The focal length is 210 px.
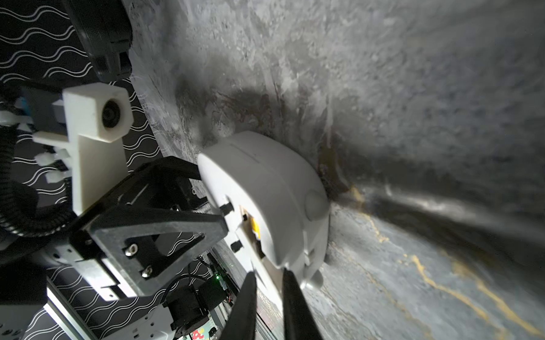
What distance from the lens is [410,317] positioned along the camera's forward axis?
0.098 m

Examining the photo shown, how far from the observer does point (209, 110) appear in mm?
192

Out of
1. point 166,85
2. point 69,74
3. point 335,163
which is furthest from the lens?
point 69,74

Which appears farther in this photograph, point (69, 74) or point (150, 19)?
point (69, 74)

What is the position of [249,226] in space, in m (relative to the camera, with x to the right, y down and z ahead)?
(-0.013, 0.029, 0.114)

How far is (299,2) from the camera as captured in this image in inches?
3.12

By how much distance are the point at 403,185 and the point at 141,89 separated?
0.533 metres

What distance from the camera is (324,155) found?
10.0cm

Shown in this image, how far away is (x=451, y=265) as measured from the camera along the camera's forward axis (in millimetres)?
73

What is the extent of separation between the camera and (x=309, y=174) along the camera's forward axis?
0.106 m

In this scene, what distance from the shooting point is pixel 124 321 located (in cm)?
68.9

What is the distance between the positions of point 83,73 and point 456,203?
2.574 feet

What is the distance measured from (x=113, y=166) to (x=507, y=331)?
0.236 meters

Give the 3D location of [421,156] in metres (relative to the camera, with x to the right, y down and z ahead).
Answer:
(0.049, -0.004, 0.067)

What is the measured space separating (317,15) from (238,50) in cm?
6.1

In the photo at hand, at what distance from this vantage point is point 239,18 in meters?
0.110

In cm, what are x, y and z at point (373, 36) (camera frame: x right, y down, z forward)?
(3.2, -3.9, 6.4)

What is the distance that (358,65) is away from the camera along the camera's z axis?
0.071 meters

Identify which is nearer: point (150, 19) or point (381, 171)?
point (381, 171)

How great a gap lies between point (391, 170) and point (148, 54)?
1.115 ft

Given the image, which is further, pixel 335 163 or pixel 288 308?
pixel 335 163

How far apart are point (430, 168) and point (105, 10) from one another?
0.415m

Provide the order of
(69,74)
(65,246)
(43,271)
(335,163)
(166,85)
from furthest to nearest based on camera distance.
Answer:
(69,74)
(166,85)
(43,271)
(65,246)
(335,163)
